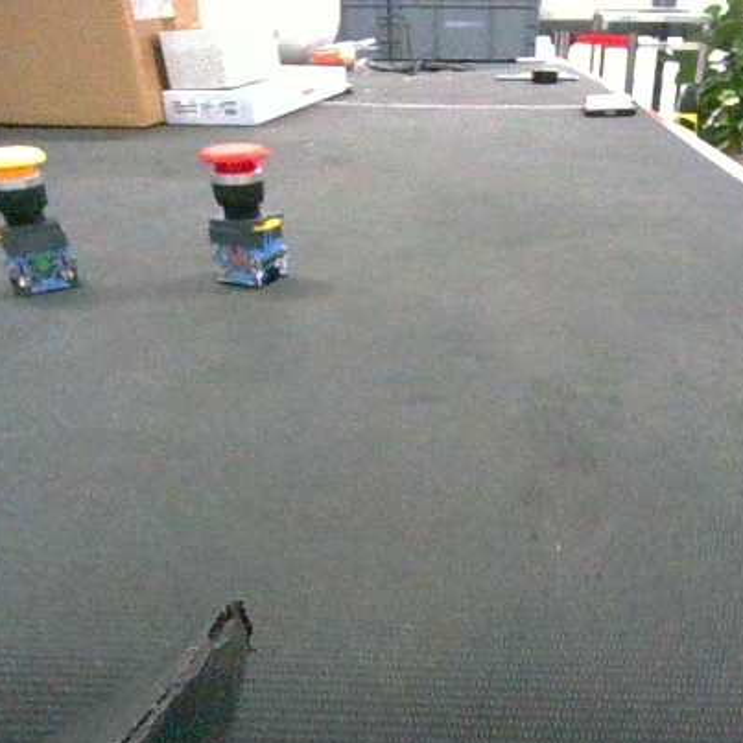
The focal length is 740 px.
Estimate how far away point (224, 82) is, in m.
1.088
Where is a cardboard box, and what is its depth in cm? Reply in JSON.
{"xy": [295, 87], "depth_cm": 127.1}
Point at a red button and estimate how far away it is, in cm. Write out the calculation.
Position in the image: (236, 157)
Endpoints: (201, 158), (266, 158)
Span in pixels = 266 - 201 = 65 px
Actual span ≈ 3.6 cm
Depth = focal length × actual span / span in pixels = 740 × 3.6 / 65 = 41.0 cm
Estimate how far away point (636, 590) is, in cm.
23.1
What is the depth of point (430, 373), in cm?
35.7
